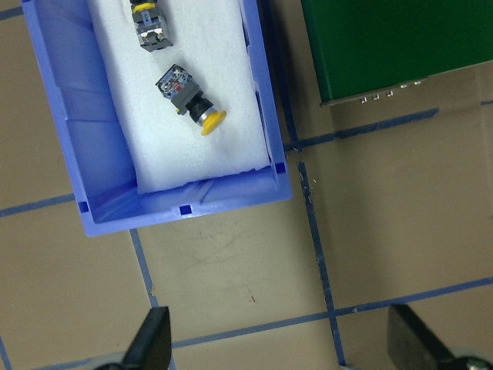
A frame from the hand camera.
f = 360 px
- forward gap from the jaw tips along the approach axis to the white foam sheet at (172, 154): 0.285 m.
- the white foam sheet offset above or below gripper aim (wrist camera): Up by 0.065 m.
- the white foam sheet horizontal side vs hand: Left.
